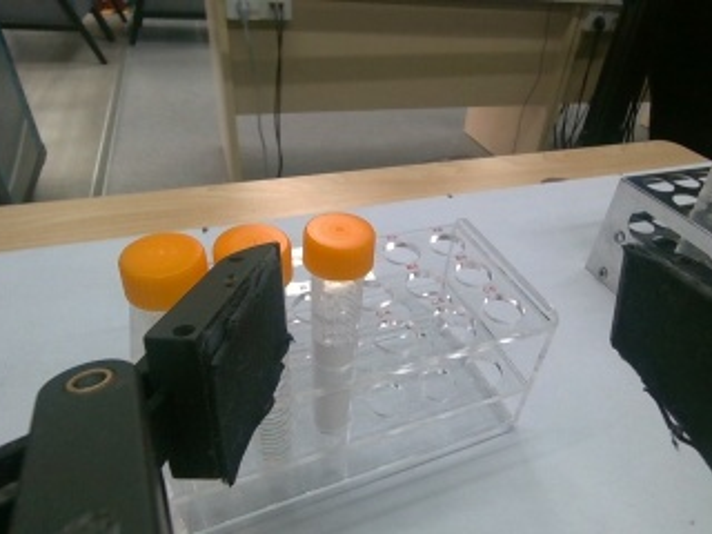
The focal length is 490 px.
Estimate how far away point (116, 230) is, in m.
0.366
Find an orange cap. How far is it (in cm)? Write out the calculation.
Pixel: (339, 232)
Endpoints: (303, 246), (372, 246)
Apparent span = 372 - 303 = 69 px
Real span ≈ 1.9 cm
Depth = focal length × real span / apparent span = 490 × 1.9 / 69 = 13.5 cm
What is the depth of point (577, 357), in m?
0.279
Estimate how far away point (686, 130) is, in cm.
129.0
